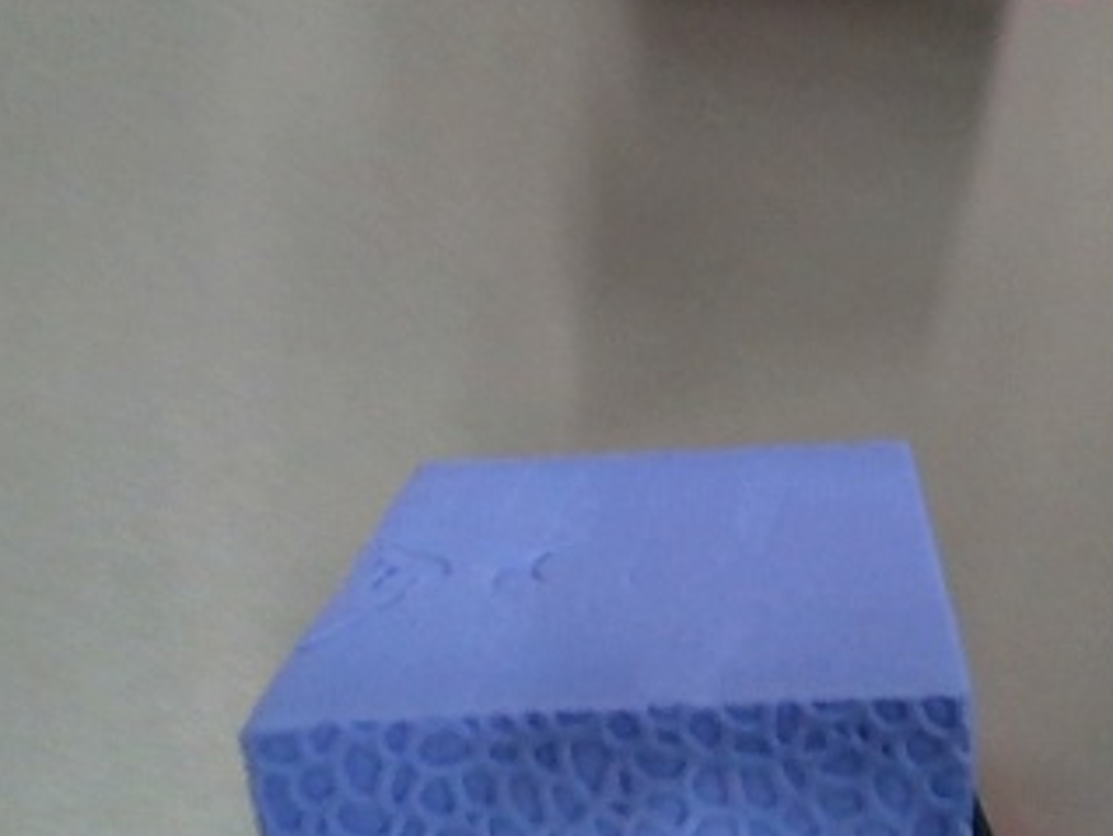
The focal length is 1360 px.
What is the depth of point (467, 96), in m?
0.220
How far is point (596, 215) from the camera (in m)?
0.230
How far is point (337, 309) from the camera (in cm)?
22.6
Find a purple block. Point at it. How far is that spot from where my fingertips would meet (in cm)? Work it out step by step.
Where the fingertips would meet: pixel (661, 813), depth ≈ 16.4 cm
Purple block: pixel (614, 785), depth ≈ 10.9 cm
Ahead = object depth - fingertip depth = 10.9 - 16.4 = -5.5 cm
Right of the fingertips ≈ 0.0 cm
Down from the fingertips ≈ -2.2 cm
Total distance = sqrt(ahead^2 + right^2 + down^2) = sqrt((-5.5)^2 + 0.0^2 + (-2.2)^2) = 5.9 cm
